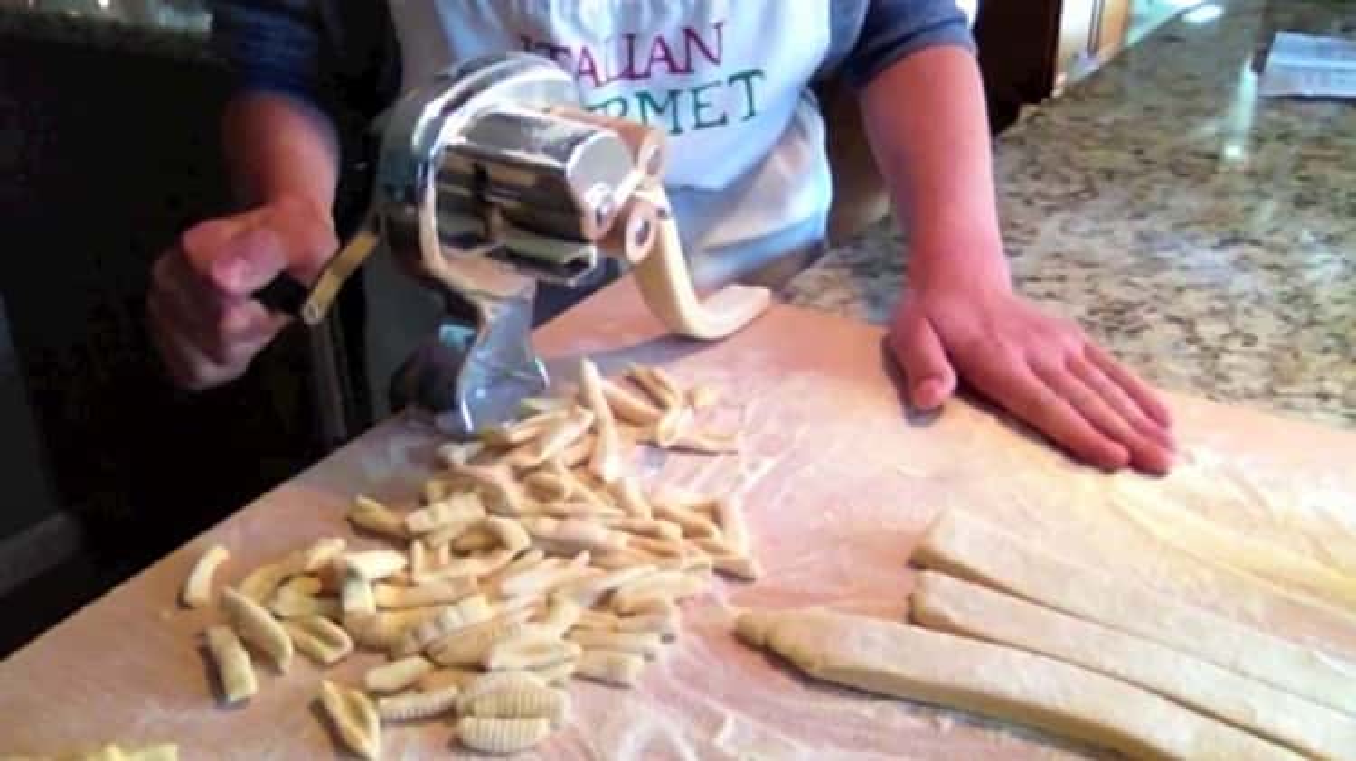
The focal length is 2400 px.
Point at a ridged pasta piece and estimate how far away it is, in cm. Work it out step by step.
Location: (521, 704)
Edges: (463, 705), (568, 704)
Size in the image = sqrt((568 - 463)^2 + (705 - 704)^2) = 105 px
Physical size: about 3.9 cm
Distance from the camera = focal length * physical size / size in the image = 2400 * 3.9 / 105 = 89.1 cm
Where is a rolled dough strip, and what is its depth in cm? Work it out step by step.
Location: (680, 290)
Edges: (637, 192), (733, 331)
Size in the image = sqrt((733 - 637)^2 + (331 - 192)^2) = 169 px
Physical size: about 7.7 cm
Distance from the camera = focal length * physical size / size in the image = 2400 * 7.7 / 169 = 109.3 cm
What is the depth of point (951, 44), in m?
1.237
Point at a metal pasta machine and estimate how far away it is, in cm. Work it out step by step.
Location: (517, 226)
Edges: (329, 263), (666, 205)
Size in the image = sqrt((666 - 329)^2 + (263 - 205)^2) = 342 px
Physical size: about 13.9 cm
Distance from the camera = focal length * physical size / size in the image = 2400 * 13.9 / 342 = 97.5 cm
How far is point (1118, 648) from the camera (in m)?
0.914
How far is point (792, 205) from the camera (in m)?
1.289
